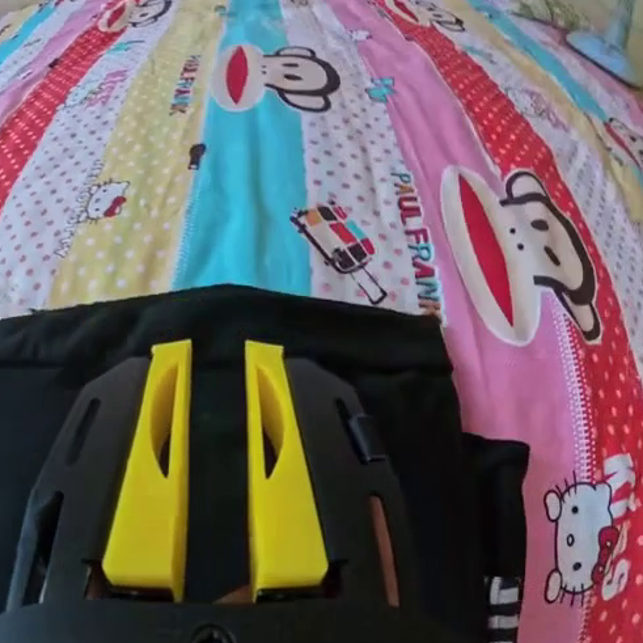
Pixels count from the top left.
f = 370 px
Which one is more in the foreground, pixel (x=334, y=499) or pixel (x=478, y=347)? pixel (x=334, y=499)
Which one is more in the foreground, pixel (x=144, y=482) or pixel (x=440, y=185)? pixel (x=144, y=482)
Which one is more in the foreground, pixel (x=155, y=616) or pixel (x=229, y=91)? pixel (x=155, y=616)
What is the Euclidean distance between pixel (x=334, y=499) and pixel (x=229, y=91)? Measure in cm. 45.3
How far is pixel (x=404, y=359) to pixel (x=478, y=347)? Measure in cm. 7.1
